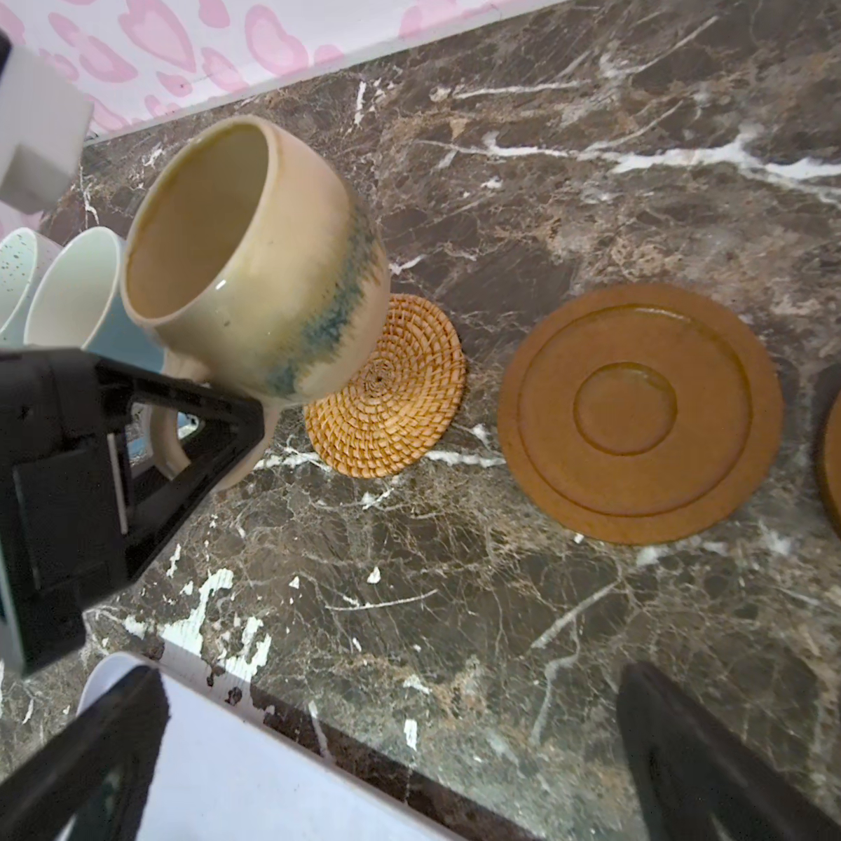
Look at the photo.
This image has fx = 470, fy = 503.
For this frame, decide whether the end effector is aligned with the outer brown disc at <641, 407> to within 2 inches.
No

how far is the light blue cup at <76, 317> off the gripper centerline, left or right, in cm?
left 18.3

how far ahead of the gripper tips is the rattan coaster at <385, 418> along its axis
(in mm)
177

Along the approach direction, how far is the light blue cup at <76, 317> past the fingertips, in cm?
22.0

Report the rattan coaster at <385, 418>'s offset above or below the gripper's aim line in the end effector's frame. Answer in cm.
down 3.2

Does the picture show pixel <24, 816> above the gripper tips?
No

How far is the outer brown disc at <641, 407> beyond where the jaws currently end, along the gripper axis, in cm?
12.2

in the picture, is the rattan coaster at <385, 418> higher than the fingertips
Yes

